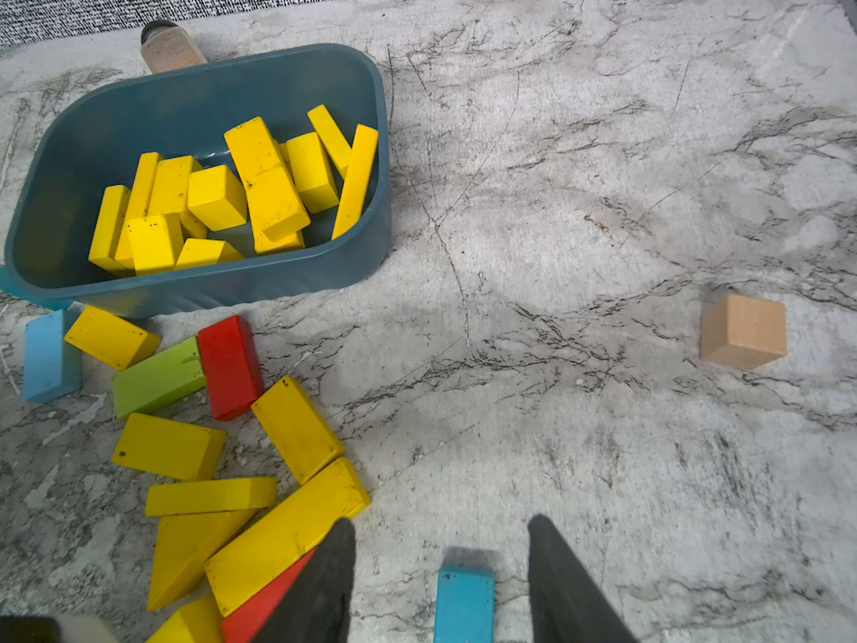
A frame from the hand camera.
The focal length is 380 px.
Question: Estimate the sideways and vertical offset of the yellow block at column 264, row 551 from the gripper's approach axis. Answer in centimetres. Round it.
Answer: 10 centimetres to the left / 11 centimetres down

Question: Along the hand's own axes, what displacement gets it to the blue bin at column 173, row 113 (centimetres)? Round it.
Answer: 22 centimetres to the left / 9 centimetres up / 28 centimetres forward

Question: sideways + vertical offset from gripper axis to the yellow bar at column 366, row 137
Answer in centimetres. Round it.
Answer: 5 centimetres to the left / 8 centimetres up

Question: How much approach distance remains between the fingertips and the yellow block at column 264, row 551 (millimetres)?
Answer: 74 millimetres

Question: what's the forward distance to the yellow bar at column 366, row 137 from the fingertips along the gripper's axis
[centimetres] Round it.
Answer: 21 centimetres

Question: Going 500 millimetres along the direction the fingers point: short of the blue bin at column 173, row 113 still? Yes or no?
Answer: no

